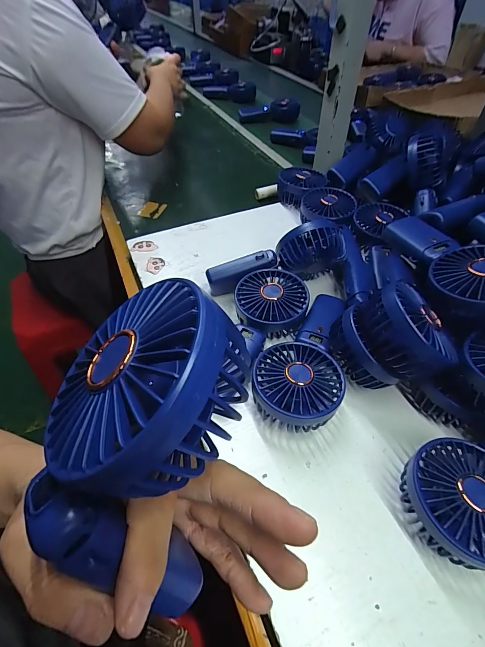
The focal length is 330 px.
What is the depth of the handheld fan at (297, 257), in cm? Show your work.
Edge pixels: (212, 295), (341, 235)
Actual span ~ 17.9 cm
Span in the image = sqrt((341 - 212)**2 + (295 - 235)**2) = 142 px
Distance from the camera = focal length * actual span / span in the image = 330 * 17.9 / 142 = 41.6 cm
